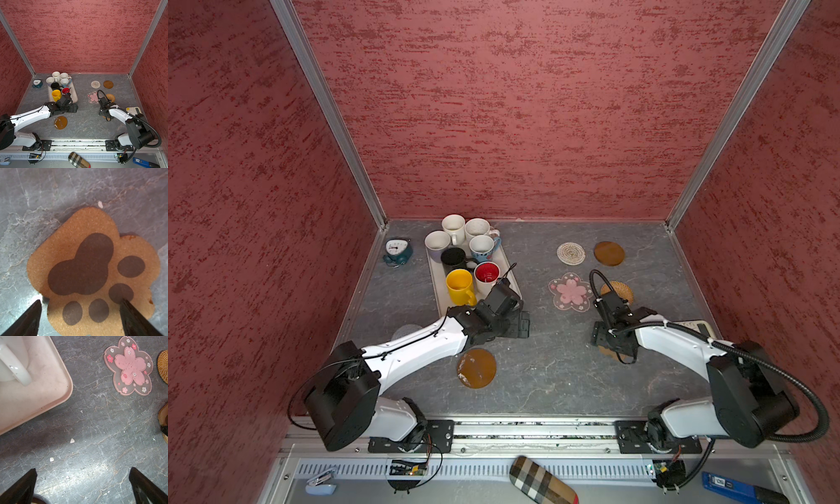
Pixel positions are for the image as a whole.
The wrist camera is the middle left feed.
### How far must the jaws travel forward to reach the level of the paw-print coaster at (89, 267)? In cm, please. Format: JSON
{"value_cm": 1.2}

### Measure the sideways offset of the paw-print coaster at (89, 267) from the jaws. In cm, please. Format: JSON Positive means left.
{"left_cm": -1.1}

